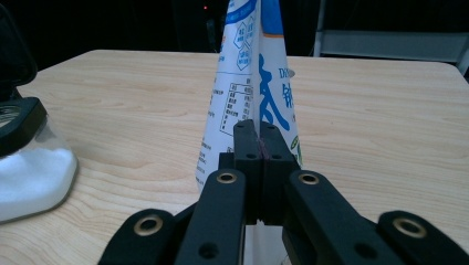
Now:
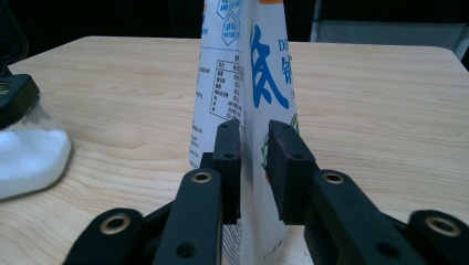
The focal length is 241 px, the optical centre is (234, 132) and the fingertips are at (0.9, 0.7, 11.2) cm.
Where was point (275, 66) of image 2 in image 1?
[277, 91]
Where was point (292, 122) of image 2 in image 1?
[293, 144]
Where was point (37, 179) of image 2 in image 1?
[42, 200]
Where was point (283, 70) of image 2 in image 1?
[284, 95]
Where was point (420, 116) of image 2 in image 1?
[424, 136]
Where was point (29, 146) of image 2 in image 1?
[35, 167]
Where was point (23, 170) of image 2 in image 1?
[29, 192]
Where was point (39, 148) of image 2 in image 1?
[45, 169]
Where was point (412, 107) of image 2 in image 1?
[415, 127]
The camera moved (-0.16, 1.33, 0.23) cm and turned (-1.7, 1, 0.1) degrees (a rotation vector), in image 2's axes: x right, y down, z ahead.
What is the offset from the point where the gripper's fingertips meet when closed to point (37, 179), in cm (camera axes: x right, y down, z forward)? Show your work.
Match in image 1: (42, 200)
Lens distortion: small
Without the rotation = (42, 200) rotated by (1.7, -1, -0.1) degrees = (37, 194)
Parallax in y = 194 − 179 = 15 px
Pixels from centre = 194 − 132 = 62 px
Depth = (focal length × move down − pixels from centre × move ahead) ÷ parallax = (241 × 1.33 − 62 × 0.23) ÷ 15 = (320.53 − 14.26) ÷ 15 = 306.27 ÷ 15 = 20.4 cm
Right of the camera ≈ -16.8 cm
Down from the camera ≈ 4.1 cm
Offset = (right, down, depth) − fingertips = (-16.8, 4.1, 20.4) − (0.9, 0.7, 11.2) = (-17.7, 3.4, 9.2) cm
Would closing now pinch that exact spot? no
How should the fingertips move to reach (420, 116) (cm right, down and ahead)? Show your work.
Match in image 1: (424, 136)
Lens distortion: small
Without the rotation = (424, 136) rotated by (1.7, -1, -0.1) degrees = (417, 129)
Parallax in y = 129 − 116 = 13 px
Pixels from centre = 129 − 132 = -3 px
Depth = (focal length × move down − pixels from centre × move ahead) ÷ parallax = (241 × 1.33 − (-3) × 0.23) ÷ 13 = (320.53 − (-0.69)) ÷ 13 = 321.22 ÷ 13 = 24.7 cm
Right of the camera ≈ 19.3 cm
Down from the camera ≈ -1.7 cm
Offset = (right, down, depth) − fingertips = (19.3, -1.7, 24.7) − (0.9, 0.7, 11.2) = (18.4, -2.4, 13.5) cm
Would closing now pinch that exact spot? no
